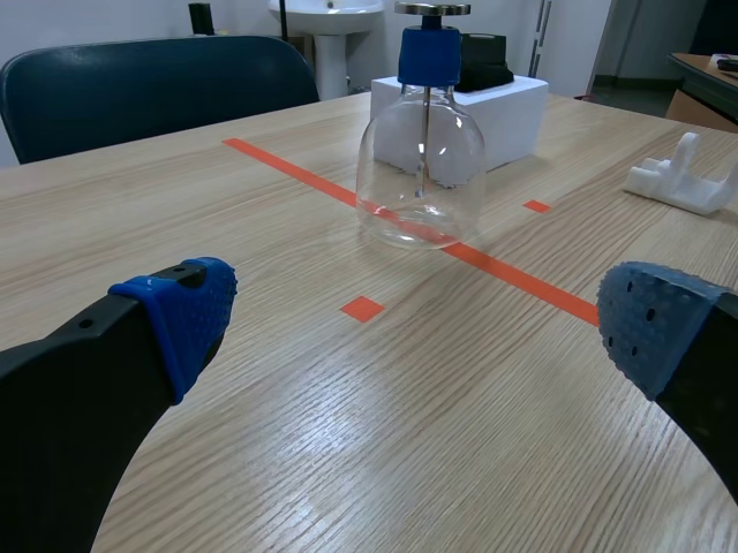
- distance from camera to the flask at [423, 151], in cm? Just the number.
= 29.3
- i need the depth for point [699, 263]
[cm] Just the number.
= 35.0
- For point [608, 250] and point [321, 134], which is farther from the camera?
= point [321, 134]
- Is it point [300, 468] or point [642, 78] that's farther from the camera?
= point [642, 78]
- Can you tell if point [594, 434] is more than 40cm away from the camera? (Y/N)
= N
- Can you tell how far point [319, 509] is from the camera, in cm? Just the number.
= 18.8
